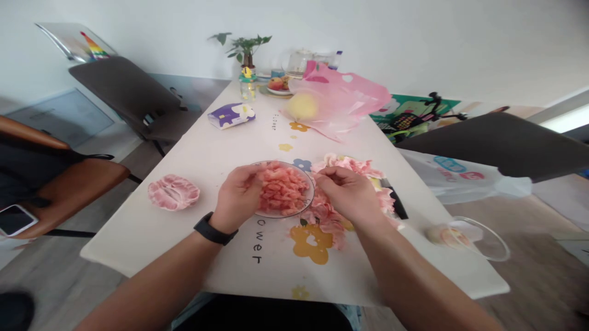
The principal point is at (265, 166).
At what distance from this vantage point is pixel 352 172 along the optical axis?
0.23 m

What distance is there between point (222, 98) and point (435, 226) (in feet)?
3.30

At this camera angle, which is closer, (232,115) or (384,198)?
(384,198)

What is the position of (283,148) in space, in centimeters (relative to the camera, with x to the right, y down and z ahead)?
(6.5, -8.3, 50.9)

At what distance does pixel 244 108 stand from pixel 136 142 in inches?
60.74

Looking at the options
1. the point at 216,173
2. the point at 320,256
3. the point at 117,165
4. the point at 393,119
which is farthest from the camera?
the point at 393,119

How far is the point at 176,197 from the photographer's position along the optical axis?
313mm

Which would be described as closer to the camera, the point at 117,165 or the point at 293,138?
the point at 293,138

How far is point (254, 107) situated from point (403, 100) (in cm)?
122.7

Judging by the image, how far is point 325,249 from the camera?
292mm

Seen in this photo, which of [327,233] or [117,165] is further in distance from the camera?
[117,165]

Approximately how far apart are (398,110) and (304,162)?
141.1 centimetres

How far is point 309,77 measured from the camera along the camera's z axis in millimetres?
593

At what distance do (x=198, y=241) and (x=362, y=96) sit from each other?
0.64 meters

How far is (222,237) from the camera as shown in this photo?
218 mm

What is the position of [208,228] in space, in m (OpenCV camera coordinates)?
(-0.086, 0.127, 0.218)

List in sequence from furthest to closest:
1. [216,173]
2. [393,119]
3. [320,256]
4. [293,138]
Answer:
[393,119] → [293,138] → [216,173] → [320,256]

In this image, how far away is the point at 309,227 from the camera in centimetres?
32.0

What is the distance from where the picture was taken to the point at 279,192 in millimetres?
318

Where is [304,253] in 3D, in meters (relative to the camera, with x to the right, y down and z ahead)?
(0.079, 0.234, 0.286)

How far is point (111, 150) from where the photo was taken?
1301 millimetres

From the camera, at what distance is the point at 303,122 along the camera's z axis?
22.40 inches

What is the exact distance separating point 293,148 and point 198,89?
1220 mm
